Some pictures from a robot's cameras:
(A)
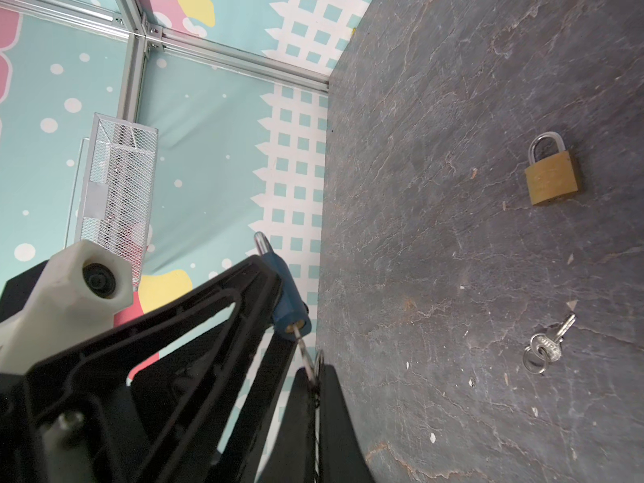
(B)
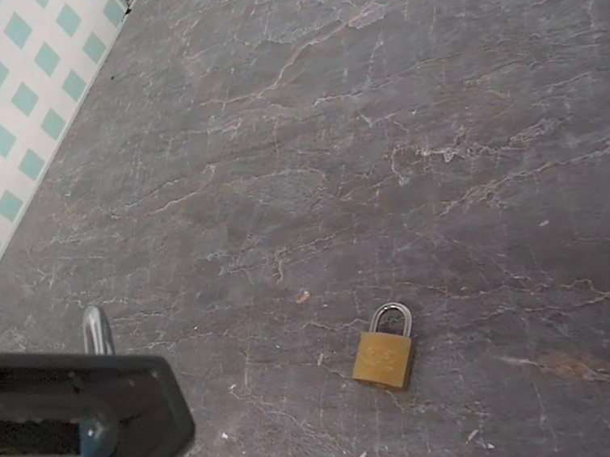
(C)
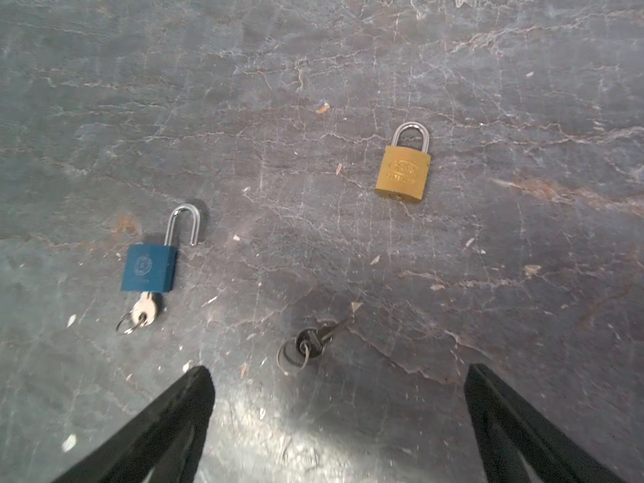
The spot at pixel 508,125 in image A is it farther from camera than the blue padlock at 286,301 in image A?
Yes
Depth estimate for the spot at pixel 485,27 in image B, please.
Its depth is about 382 mm.
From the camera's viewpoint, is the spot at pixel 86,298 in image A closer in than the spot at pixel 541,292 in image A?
Yes
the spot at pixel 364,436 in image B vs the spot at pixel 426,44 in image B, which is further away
My answer is the spot at pixel 426,44 in image B.
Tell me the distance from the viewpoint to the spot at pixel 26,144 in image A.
It's roughly 497 mm from the lens.
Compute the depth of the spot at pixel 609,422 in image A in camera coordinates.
It's about 143 mm away.
